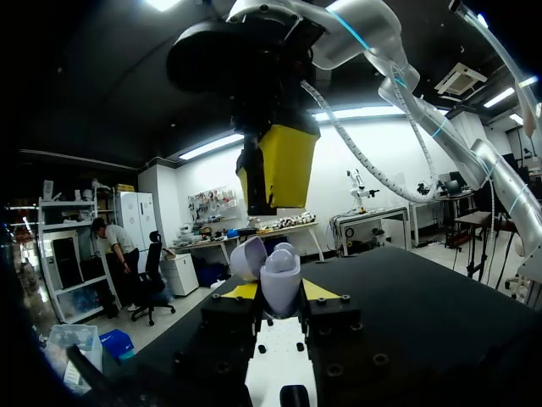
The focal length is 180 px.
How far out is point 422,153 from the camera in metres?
2.66

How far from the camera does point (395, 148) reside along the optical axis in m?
2.78

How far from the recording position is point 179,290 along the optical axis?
2197 millimetres

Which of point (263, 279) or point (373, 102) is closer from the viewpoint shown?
point (263, 279)

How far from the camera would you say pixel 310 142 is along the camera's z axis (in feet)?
0.27

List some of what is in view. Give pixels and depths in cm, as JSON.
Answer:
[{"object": "case", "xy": [279, 278], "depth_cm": 9.1}]

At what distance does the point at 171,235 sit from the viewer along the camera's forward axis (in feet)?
10.01

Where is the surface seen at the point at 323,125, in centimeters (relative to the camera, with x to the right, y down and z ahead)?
(75.5, -168.7, 306.5)

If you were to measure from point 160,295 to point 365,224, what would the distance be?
11.168 feet

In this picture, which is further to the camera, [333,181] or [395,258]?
[333,181]

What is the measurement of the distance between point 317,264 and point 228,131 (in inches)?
122.35

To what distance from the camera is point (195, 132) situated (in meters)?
3.06

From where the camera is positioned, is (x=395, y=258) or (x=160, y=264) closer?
(x=395, y=258)

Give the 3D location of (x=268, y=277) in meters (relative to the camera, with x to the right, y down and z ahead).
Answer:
(-0.008, 0.035, 0.092)

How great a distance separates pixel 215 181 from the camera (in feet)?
11.01

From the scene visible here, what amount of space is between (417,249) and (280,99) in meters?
3.02

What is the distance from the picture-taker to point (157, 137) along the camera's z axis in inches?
119.49

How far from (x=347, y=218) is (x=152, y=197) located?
11.765 feet
